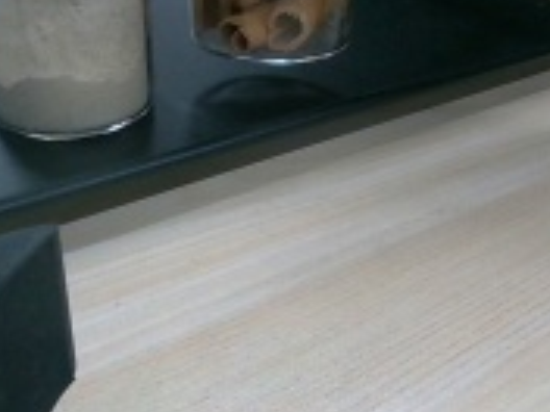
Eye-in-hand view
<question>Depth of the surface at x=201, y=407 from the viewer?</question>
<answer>14.3 cm</answer>
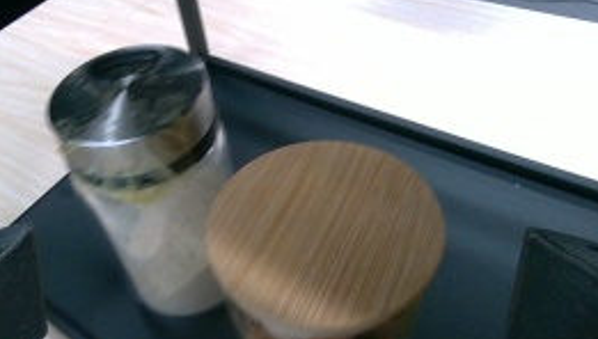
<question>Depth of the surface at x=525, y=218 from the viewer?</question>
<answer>29.6 cm</answer>
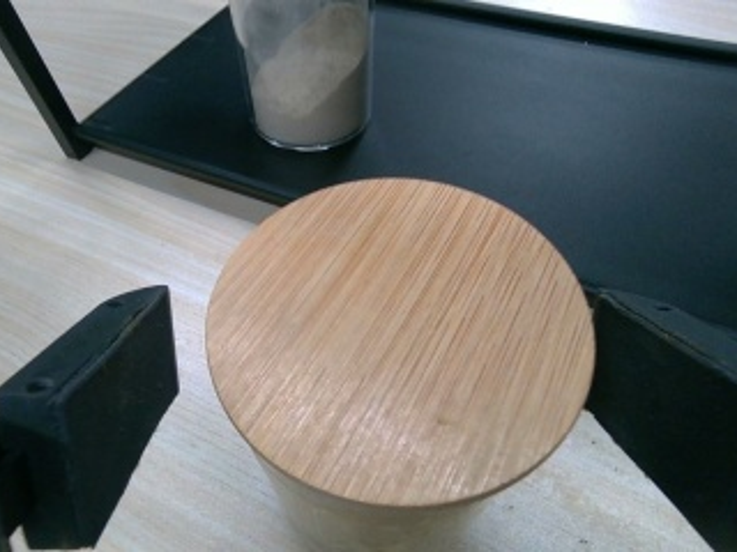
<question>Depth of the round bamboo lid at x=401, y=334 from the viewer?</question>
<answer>8.8 cm</answer>
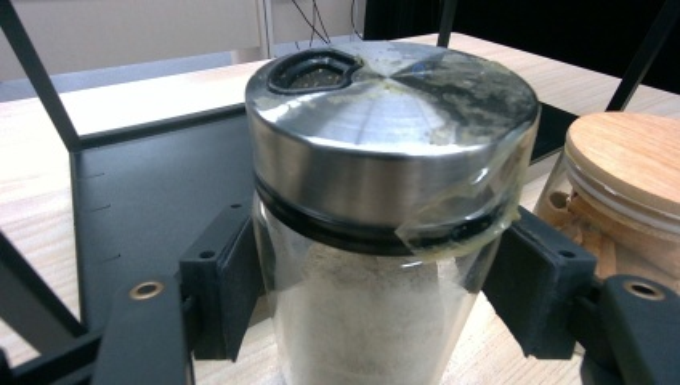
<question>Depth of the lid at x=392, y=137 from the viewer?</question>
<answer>5.0 cm</answer>
